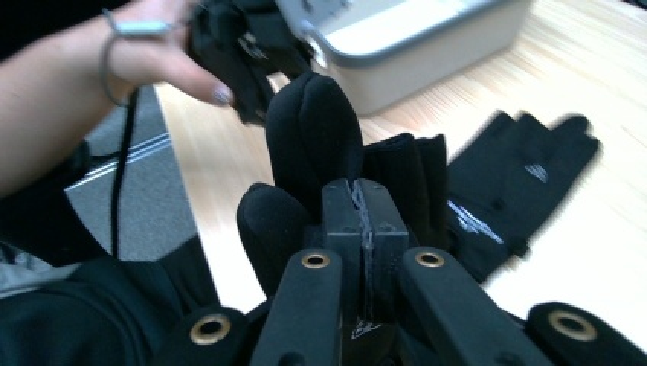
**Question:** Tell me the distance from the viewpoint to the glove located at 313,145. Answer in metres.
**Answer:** 0.113

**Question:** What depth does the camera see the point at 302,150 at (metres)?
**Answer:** 0.114

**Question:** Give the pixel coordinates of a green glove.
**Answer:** Can't see any green glove.

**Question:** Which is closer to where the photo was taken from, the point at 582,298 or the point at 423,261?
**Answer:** point at 423,261

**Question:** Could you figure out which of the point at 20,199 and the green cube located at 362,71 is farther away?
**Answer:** Not in this picture.

